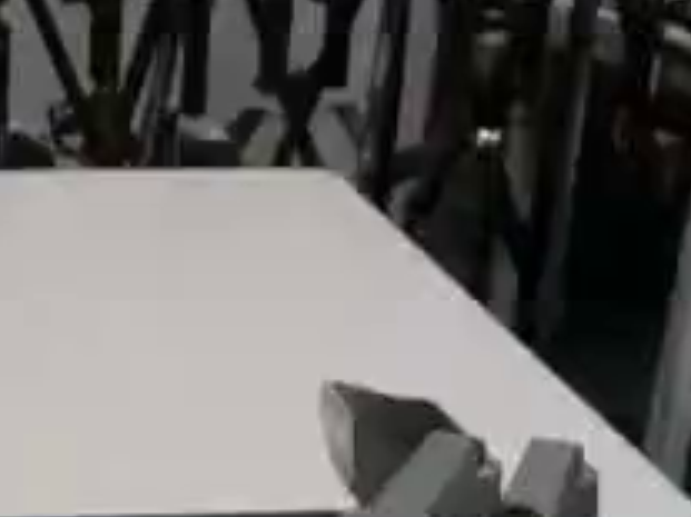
Q1. Q: distance between the point at x=522, y=378 and the point at x=105, y=138?
A) 86.5 cm B) 140.3 cm
A1. A)

Q2. Measure how far the point at x=435, y=358 and the point at x=111, y=48 are from each other.
A) 783.3 cm B) 376.6 cm C) 87.0 cm D) 181.1 cm
A2. C)

Q3. Could you estimate how much farther the point at x=111, y=48 is from the camera than the point at x=88, y=248?
A) 67.7 cm B) 33.8 cm
A3. A)

Q4. Find the distance between the point at x=105, y=138 and the camera.
A) 129.4 cm B) 232.8 cm
A4. A)

